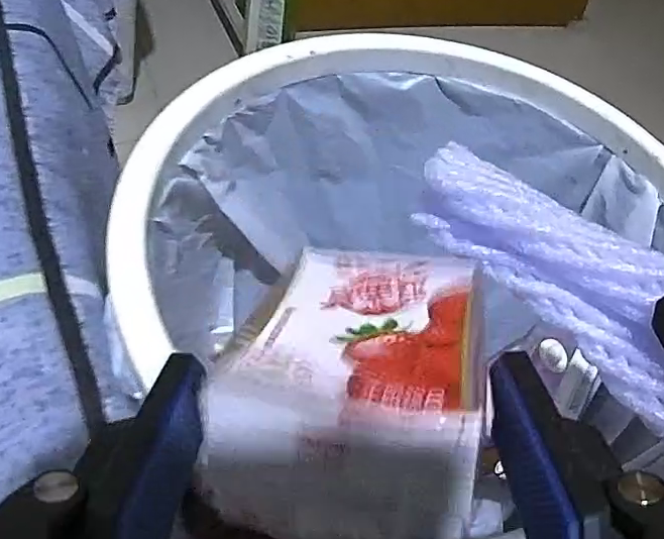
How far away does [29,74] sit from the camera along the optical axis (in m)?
0.228

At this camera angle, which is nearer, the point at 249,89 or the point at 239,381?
the point at 239,381

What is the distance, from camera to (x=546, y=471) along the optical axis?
0.085m

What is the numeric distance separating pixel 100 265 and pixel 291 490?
113mm

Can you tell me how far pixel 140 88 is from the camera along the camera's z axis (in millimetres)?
1047

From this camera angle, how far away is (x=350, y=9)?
118.6cm

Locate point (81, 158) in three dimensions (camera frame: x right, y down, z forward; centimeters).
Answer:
(-9.8, -4.1, 22.6)

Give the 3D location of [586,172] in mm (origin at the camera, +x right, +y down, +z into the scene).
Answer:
(123, -45, 280)

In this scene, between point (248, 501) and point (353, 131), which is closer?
point (248, 501)

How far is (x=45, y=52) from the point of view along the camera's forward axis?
0.814 feet

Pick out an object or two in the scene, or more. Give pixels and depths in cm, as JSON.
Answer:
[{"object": "white trash bin", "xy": [152, 157], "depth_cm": 20.6}, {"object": "strawberry milk carton", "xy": [354, 380], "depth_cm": 10.9}]

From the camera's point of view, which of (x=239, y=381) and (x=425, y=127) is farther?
(x=425, y=127)

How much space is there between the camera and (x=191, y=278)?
257 mm

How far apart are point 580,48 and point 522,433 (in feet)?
5.061

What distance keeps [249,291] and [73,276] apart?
0.475ft

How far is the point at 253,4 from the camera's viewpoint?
38.56 inches

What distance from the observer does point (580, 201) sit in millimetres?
285

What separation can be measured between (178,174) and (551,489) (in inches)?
7.12
